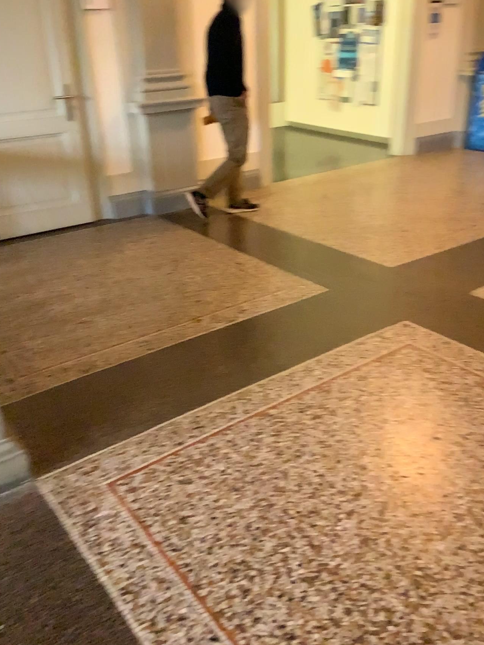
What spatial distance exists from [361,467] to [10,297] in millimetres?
2496

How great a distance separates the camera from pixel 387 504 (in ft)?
6.50

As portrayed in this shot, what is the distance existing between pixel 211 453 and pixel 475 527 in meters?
0.93

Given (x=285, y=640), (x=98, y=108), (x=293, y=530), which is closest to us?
(x=285, y=640)

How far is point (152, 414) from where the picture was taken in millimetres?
2494

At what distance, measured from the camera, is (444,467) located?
2.13 metres

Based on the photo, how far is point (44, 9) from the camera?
4250mm

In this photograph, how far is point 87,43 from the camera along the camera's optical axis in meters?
4.58

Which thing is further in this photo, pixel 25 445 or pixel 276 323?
pixel 276 323

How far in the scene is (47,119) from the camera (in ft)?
14.9

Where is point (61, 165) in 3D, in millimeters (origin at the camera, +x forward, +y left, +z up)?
(4710, 1410, 1232)

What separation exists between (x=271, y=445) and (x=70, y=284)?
210cm

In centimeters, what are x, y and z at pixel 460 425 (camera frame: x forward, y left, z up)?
(235, -86, -40)

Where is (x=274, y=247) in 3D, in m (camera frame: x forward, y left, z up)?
(4.33, -0.23, 0.54)

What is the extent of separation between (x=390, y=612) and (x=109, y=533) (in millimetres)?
875

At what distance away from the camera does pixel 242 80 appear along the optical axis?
448 centimetres

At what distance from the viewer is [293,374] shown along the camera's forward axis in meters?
2.73

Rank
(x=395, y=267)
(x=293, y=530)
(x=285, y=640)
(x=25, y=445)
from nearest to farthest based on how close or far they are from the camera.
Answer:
1. (x=285, y=640)
2. (x=293, y=530)
3. (x=25, y=445)
4. (x=395, y=267)

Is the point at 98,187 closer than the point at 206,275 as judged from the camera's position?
No

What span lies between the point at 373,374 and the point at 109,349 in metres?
1.30

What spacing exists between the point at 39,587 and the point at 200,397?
3.41ft

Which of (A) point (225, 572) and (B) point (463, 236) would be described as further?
(B) point (463, 236)

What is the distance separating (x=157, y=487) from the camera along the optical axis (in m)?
2.10
